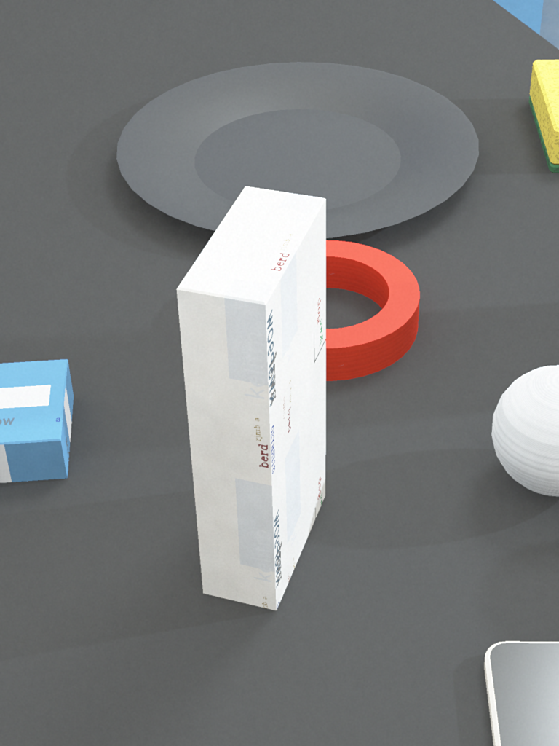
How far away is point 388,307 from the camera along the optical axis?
76.3 cm

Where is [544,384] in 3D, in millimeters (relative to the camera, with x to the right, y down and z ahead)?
(131, 6, 640)

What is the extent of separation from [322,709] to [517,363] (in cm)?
27.2

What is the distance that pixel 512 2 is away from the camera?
3.06 meters

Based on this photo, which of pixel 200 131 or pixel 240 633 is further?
pixel 200 131

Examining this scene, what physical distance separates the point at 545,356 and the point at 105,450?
26.4 centimetres

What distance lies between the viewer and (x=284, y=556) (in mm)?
610

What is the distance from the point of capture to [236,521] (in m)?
0.58

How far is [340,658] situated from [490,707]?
7.2 centimetres

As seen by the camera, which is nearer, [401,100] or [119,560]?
[119,560]

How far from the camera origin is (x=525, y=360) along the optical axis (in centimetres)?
76.0

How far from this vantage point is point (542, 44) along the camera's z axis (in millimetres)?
1094

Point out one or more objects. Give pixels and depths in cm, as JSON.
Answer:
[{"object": "plate", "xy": [300, 144], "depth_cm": 96.0}]

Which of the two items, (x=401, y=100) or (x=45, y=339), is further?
(x=401, y=100)

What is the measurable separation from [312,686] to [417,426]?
7.33 inches

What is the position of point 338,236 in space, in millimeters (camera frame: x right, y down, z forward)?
(38, -89, 837)

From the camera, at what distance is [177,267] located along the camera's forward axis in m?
0.84

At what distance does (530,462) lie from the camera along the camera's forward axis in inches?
25.08
